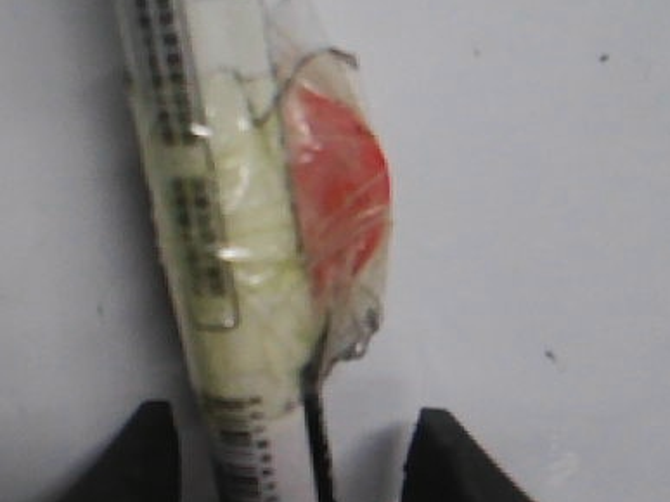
Point (442,123) sits 11.3 centimeters from the camera.
From the camera's viewpoint, the farther of point (274,52) and point (577,260) is point (577,260).
From where the picture was taken, point (59,412) is about 11.1 centimeters away.
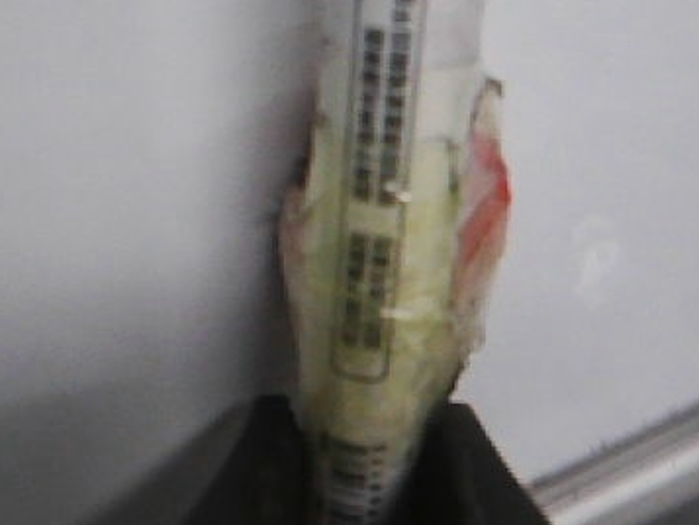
Point (98,324) sits 12.0 centimeters from the camera.
From the camera's viewpoint, the farther of point (218,157) and point (233,508) is point (218,157).
From where the picture was taken, point (202,59) is about 10.6 centimeters away.
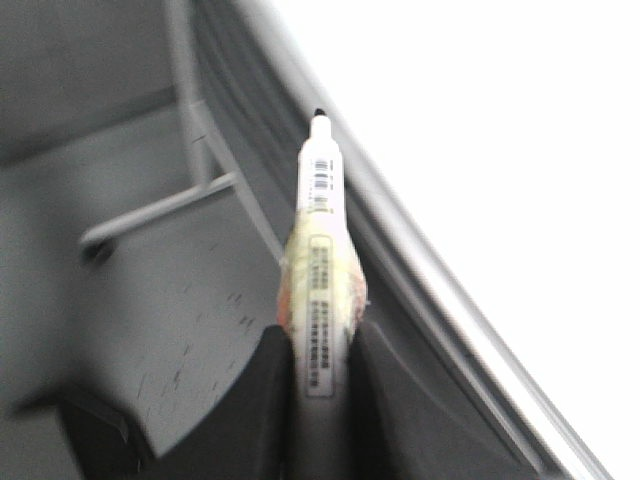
Point (407,266) sits 33.9 centimeters from the camera.
From the camera's viewpoint, the farther of point (577,121) and point (402,257) is point (402,257).
From where the picture was taken, point (427,220) is about 31.9 centimeters away.
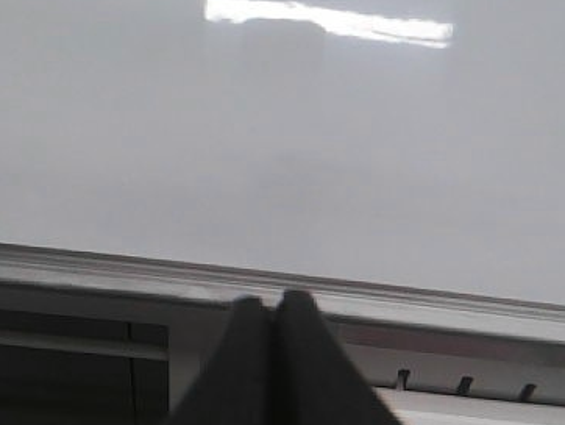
Point (145,186) sits 37.2 centimeters from the camera.
From where the picture was taken, point (501,142) is about 36.0 centimeters away.
